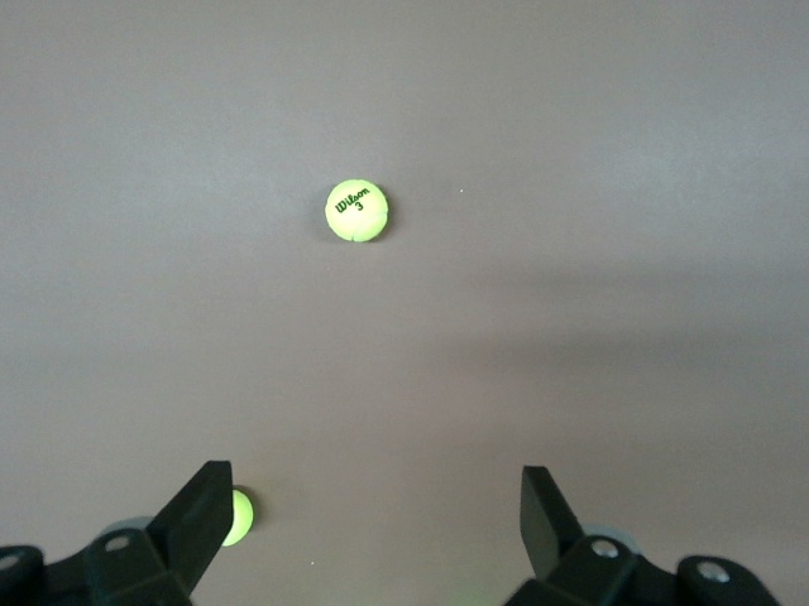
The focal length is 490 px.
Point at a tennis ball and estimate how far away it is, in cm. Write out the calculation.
Position in the image: (355, 205)
Edge pixels: (325, 210), (387, 210)
Apparent span = 387 - 325 = 62 px
Real span ~ 6.7 cm
Depth = focal length * real span / apparent span = 490 * 6.7 / 62 = 53.0 cm
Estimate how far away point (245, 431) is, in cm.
62.7
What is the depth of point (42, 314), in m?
0.604
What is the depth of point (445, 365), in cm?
61.0
